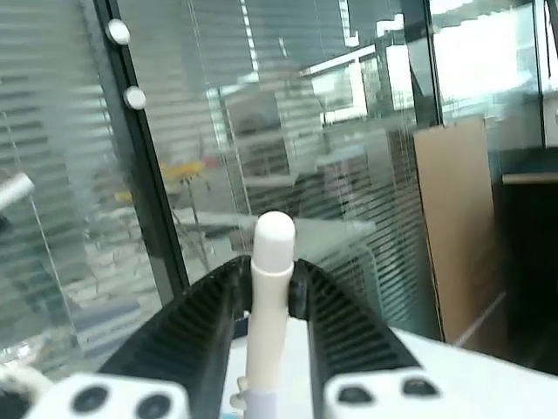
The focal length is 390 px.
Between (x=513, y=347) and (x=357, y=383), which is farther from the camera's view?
(x=513, y=347)

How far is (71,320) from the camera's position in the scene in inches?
25.56

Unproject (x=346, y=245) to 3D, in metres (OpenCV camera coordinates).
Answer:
(0.155, 0.094, 1.022)

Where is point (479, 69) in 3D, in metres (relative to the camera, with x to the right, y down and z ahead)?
(0.681, -0.495, 1.393)

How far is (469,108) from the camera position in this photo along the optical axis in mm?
1350

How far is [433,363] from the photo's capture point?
1.685ft

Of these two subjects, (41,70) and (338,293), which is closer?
(338,293)

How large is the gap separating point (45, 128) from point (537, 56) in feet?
6.23

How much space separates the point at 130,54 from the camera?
0.69 metres

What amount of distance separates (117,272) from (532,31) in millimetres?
1874

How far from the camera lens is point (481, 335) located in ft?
4.52

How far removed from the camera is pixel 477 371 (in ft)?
1.58

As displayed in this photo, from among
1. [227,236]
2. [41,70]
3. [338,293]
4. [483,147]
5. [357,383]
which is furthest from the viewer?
[483,147]

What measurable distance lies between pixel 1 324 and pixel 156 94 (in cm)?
44.5

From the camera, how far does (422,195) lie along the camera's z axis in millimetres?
1141

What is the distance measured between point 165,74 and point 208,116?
10.9cm

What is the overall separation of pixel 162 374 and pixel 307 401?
458 mm

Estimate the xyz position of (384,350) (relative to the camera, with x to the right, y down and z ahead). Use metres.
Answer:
(0.022, 0.032, 0.090)

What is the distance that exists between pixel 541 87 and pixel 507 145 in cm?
43.7

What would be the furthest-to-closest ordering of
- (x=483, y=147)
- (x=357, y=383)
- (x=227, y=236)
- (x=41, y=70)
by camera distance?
(x=483, y=147), (x=227, y=236), (x=41, y=70), (x=357, y=383)

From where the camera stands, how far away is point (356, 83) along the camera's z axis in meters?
1.03

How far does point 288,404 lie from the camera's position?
492 millimetres

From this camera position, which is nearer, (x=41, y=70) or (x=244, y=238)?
(x=41, y=70)
